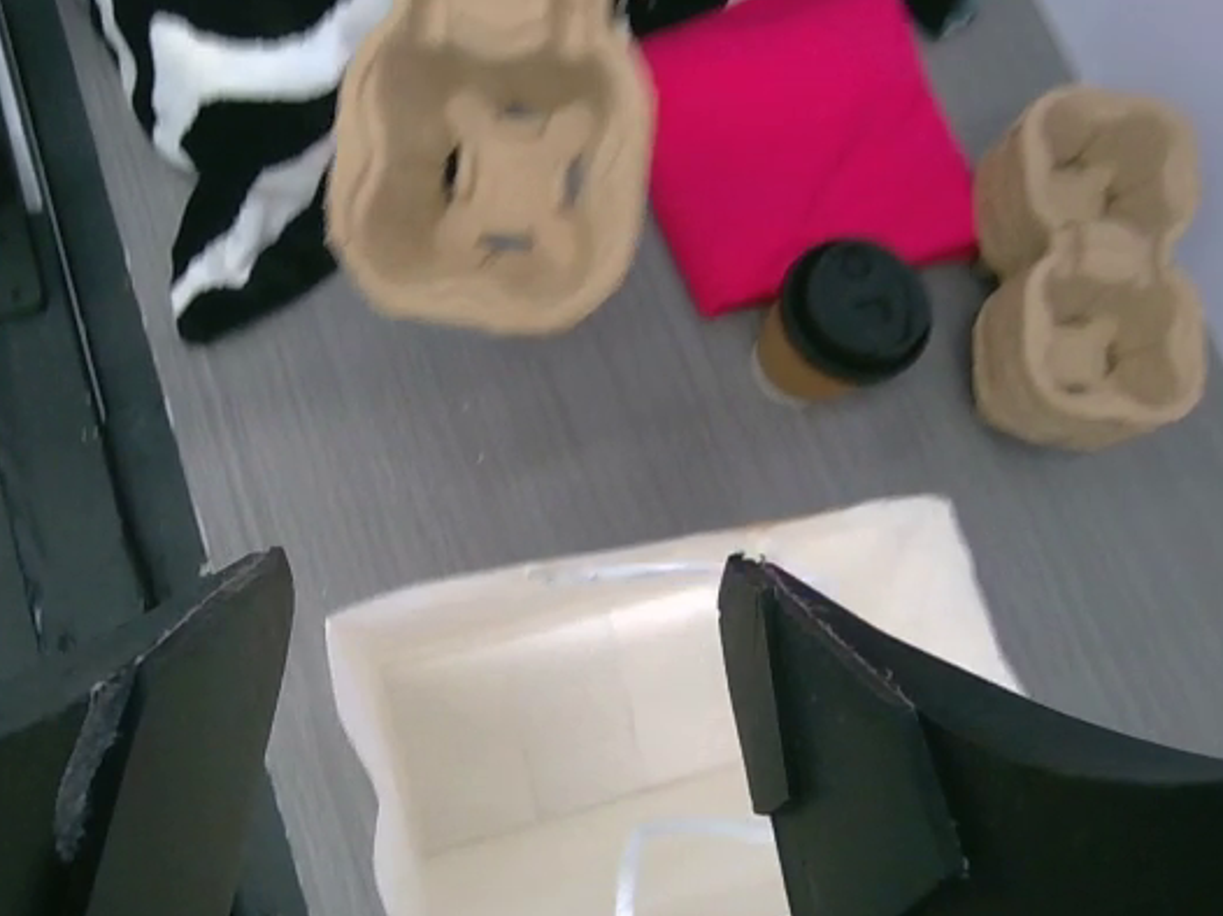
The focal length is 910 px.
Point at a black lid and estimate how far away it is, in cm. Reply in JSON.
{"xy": [856, 308], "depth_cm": 50.5}
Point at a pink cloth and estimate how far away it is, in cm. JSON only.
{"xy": [805, 133], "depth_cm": 61.7}
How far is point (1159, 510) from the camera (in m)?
0.609
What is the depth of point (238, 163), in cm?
52.3
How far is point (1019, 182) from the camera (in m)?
0.553
